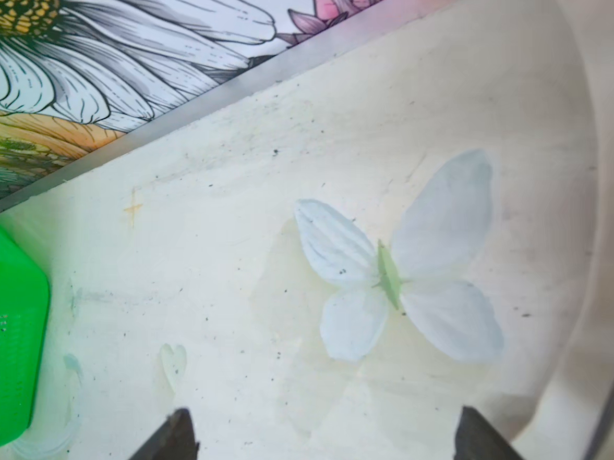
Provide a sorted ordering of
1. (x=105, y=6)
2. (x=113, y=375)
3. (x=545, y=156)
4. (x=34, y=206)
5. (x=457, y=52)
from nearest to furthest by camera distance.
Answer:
(x=545, y=156), (x=457, y=52), (x=105, y=6), (x=113, y=375), (x=34, y=206)

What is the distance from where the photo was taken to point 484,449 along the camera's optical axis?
7.4 centimetres

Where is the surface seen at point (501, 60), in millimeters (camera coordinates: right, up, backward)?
(80, 66, -140)

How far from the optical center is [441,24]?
15.6 centimetres

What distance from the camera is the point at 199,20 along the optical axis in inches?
8.60

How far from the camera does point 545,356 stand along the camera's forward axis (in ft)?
0.41

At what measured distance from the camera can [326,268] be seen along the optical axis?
18.8 centimetres

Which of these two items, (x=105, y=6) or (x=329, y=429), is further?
(x=105, y=6)

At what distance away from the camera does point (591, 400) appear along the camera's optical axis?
3.44 inches

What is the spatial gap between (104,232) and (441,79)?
334 mm

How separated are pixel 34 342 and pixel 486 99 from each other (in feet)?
1.66

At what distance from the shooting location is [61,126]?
366mm

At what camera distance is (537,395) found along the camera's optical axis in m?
0.12

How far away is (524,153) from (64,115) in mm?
387

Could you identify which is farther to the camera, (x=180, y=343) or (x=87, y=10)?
(x=180, y=343)

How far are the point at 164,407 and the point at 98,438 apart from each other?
11.8 centimetres

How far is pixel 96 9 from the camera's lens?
21.0 centimetres

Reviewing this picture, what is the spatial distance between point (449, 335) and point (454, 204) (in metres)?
0.05

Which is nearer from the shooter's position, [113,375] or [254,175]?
[254,175]

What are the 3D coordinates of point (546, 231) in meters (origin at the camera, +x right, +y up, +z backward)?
(0.090, -0.001, -0.127)

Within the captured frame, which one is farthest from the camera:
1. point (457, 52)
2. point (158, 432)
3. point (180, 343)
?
point (180, 343)

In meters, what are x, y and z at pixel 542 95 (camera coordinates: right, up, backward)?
(0.091, 0.048, -0.130)

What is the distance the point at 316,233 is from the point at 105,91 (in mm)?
232
